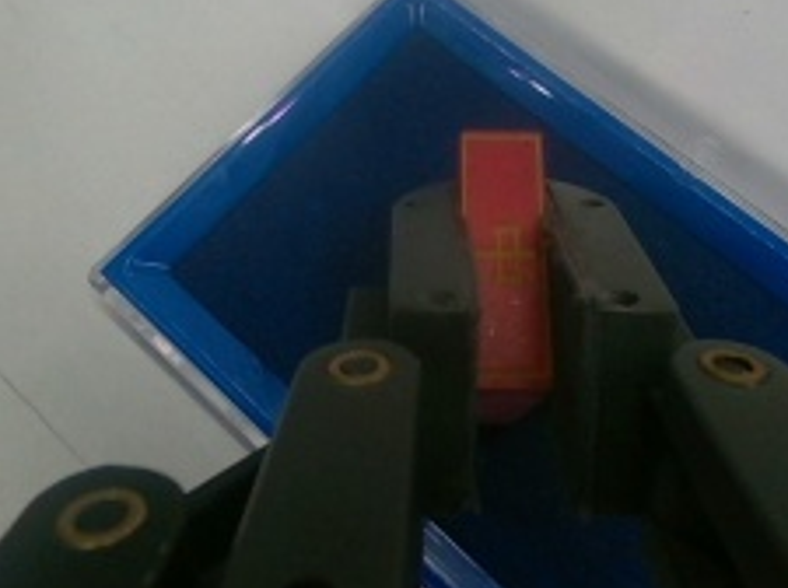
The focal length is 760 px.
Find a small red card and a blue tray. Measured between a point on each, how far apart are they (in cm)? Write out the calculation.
Small red card: at (502, 246), depth ≈ 9.5 cm
Blue tray: at (215, 222), depth ≈ 13.5 cm
Offset in the image plane ≈ 4.7 cm
Depth offset = 13.5 − 9.5 = 4.0 cm
Distance = √(offset in the image plane² + depth offset²) = √(4.7² + 4.0²) = 6.2 cm
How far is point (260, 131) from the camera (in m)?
0.139
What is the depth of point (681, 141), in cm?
15.6
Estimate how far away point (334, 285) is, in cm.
13.1
